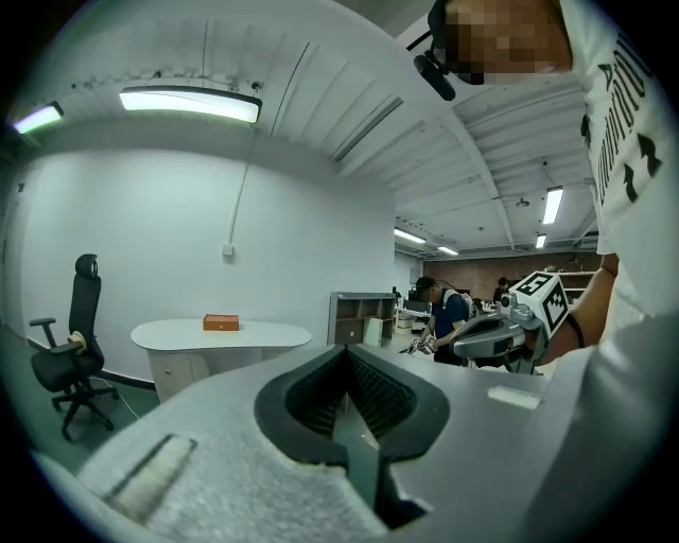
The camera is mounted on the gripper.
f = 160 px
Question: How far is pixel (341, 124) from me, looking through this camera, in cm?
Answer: 120.4

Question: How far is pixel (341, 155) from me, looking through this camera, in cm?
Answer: 164.6

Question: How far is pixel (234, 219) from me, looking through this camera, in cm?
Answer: 120.0

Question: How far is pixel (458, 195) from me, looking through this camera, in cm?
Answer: 207.5

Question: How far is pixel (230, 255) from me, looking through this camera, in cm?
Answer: 115.8

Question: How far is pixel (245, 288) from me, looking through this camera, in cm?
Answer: 124.5

